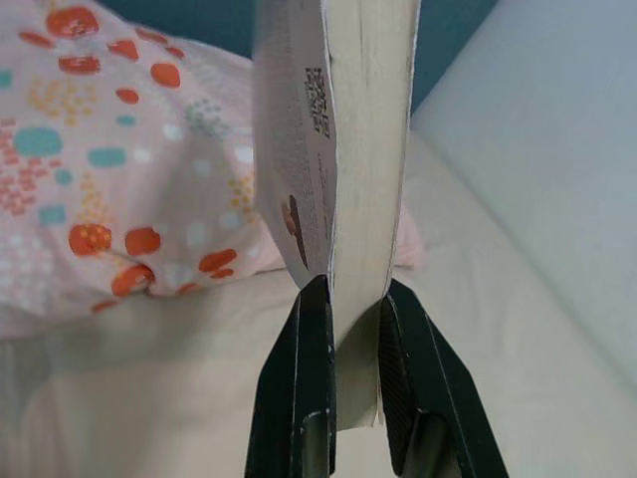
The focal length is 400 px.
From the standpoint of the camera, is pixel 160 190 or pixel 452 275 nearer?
pixel 160 190

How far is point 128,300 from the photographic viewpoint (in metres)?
0.41

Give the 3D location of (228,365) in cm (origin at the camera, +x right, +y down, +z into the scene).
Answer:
(-9.3, 13.3, 41.1)

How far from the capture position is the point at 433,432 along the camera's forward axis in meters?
0.07

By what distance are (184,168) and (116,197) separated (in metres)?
0.07

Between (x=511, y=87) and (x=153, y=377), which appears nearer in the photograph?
(x=153, y=377)

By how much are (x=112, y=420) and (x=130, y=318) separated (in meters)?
0.10

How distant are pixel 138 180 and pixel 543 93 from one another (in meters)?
0.81

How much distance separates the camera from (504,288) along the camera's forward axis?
0.76m

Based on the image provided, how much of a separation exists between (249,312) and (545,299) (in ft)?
2.09

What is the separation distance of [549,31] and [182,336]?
2.885 ft

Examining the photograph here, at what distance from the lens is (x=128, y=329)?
0.39 m

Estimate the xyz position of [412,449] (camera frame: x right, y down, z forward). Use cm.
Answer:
(1.6, 3.7, 7.0)

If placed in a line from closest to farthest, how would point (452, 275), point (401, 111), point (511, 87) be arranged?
1. point (401, 111)
2. point (452, 275)
3. point (511, 87)

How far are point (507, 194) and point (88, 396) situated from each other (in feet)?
2.81

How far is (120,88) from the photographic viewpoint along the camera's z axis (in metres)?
0.39

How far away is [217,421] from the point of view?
14.63 inches

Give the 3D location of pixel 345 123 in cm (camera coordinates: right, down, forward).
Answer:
(0.5, -2.1, 7.9)

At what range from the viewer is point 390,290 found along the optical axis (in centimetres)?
8.9

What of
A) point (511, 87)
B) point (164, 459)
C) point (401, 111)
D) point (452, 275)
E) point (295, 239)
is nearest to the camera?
point (401, 111)

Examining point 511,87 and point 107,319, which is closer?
point 107,319

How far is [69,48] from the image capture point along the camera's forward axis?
39.1cm

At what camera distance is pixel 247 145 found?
0.44m
